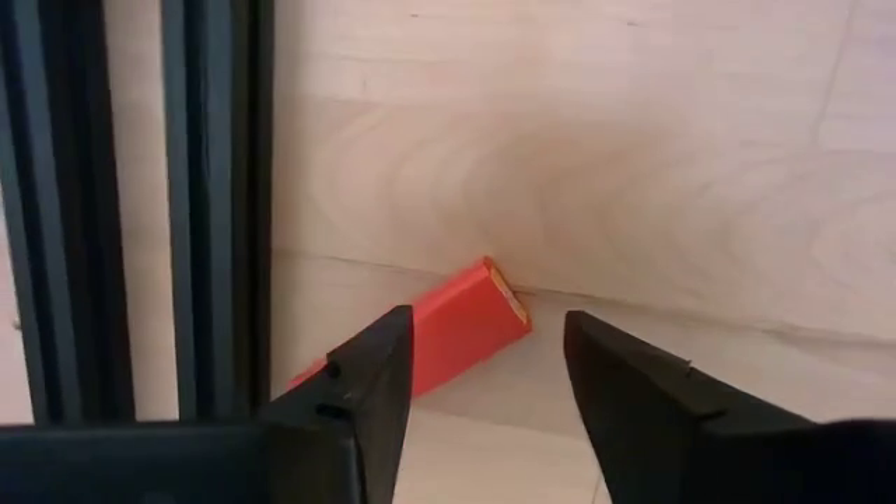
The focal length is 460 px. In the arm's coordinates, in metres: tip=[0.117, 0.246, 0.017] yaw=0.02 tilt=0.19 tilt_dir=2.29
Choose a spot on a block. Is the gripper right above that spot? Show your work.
Block: pixel (427, 333)
Going straight down, the gripper lands at: (496, 312)
Gap right in the picture: about -0.019 m
Gap up in the picture: about -0.007 m
Picture right, in the arm's axes = (cos(yaw), sin(yaw)) = (cos(0.02), sin(0.02)) = (1.000, 0.020)
Picture up, in the arm's axes = (-sin(yaw), cos(yaw)) = (-0.020, 1.000)
Move = gap right * picture right + gap up * picture up = -0.019 * (1.000, 0.020) + (-0.007) * (-0.020, 1.000) = (-0.019, -0.007) m
New position = tip + move = (0.117, 0.246) + (-0.019, -0.007) = (0.098, 0.239) m
Length of the move = sqrt((-0.019)^2 + (-0.007)^2) = 0.02025 m
Lined up (within 0.02 m)? 0.02025 >= 0.02, so no
